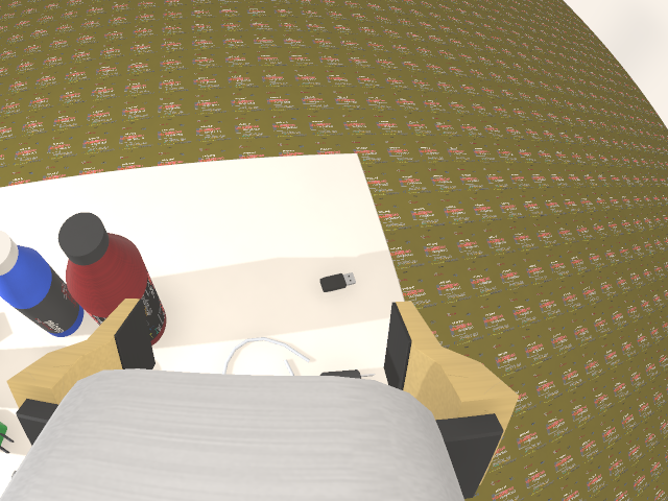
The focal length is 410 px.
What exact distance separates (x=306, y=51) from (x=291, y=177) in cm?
177.6

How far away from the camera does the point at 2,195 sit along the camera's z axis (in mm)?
374

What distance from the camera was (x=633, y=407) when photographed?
1494mm

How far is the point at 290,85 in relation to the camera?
1.818 meters

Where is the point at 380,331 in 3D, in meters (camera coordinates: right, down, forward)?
(0.049, 0.085, 0.421)

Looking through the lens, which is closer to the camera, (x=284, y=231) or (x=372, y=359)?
(x=372, y=359)

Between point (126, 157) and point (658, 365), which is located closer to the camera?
point (126, 157)

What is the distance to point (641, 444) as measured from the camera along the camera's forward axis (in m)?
1.418

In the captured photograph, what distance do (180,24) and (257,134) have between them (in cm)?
94.6

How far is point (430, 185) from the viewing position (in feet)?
5.683

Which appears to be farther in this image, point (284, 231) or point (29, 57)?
point (29, 57)

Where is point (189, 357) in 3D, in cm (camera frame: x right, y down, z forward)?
(-13.6, 10.2, 36.0)

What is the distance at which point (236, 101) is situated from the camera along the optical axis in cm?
169.1

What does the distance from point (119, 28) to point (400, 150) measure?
1648 millimetres

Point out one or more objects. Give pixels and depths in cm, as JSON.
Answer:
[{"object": "bottle", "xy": [106, 271], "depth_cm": 22.8}, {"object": "USB stick", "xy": [336, 282], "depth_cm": 42.4}]

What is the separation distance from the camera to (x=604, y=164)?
226.3 cm

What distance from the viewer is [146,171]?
0.437 m

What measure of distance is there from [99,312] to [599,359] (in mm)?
1966
